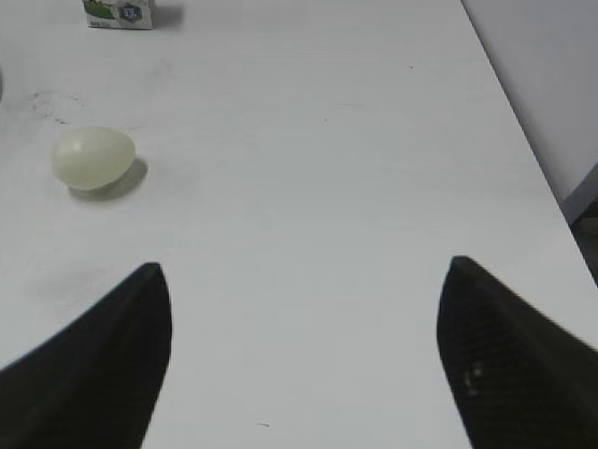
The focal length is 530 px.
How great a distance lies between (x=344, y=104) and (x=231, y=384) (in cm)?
26.7

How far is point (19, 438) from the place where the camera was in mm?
63

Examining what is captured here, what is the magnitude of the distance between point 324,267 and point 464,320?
0.883 feet

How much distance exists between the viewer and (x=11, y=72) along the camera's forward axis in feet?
1.587

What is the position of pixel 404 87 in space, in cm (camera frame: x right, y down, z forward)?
(10.0, -12.9, 49.2)

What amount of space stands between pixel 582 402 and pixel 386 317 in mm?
286

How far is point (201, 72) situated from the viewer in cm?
49.6

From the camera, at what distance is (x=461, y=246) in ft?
1.275

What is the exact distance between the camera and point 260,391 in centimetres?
32.5

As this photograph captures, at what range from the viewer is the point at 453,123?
0.464 meters

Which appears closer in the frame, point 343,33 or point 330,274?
point 330,274

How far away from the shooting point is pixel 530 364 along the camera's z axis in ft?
0.263

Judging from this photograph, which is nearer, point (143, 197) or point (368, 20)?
point (143, 197)

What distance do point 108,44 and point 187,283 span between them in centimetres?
28.3

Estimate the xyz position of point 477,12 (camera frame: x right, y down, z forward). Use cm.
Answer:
(19.9, -23.7, 57.6)

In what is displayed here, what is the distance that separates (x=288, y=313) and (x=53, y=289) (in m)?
0.157

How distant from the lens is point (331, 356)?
336mm

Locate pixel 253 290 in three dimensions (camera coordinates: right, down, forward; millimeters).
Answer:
(-31, 45, 364)

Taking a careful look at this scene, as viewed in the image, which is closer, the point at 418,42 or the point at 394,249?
the point at 394,249

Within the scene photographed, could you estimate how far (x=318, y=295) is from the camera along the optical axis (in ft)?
1.185

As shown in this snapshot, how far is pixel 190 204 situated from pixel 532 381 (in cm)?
34.9
